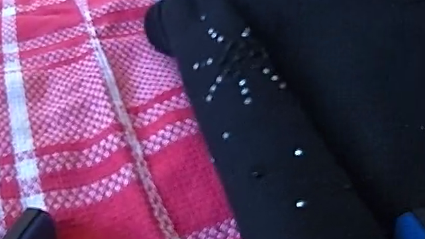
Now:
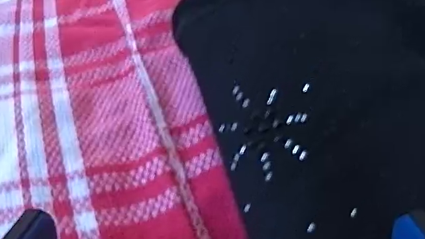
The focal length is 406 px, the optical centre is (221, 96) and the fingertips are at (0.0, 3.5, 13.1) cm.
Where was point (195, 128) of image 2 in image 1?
[154, 108]
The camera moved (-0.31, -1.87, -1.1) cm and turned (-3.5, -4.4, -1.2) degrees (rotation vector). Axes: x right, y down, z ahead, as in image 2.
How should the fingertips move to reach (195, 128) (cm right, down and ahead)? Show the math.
Match in image 1: (154, 108)
Lens distortion: small
Without the rotation = (154, 108) rotated by (3.5, 4.4, 1.2) degrees = (186, 82)
Shift in y = 82 - 128 = -46 px
Pixels from centre = 82 - 96 = -14 px
Depth = (focal length * move down - pixels from centre * move ahead) / shift = (406 * (-1.87) - (-14) * (-1.1)) / (-46) = (-759.22 - 15.4) / (-46) = -774.62 / (-46) = 16.8 cm
Right of the camera = (x - centre x) * depth / focal length = (195 - 221) * 16.8 / 406 = -1.1 cm
Down from the camera = (y - centre y) * depth / focal length = (128 - 96) * 16.8 / 406 = 1.3 cm
Offset = (right, down, depth) - fingertips = (-1.1, 1.3, 16.8) - (0.0, 3.5, 13.1) = (-1.1, -2.2, 3.7) cm
Would the fingertips close on that exact spot? no
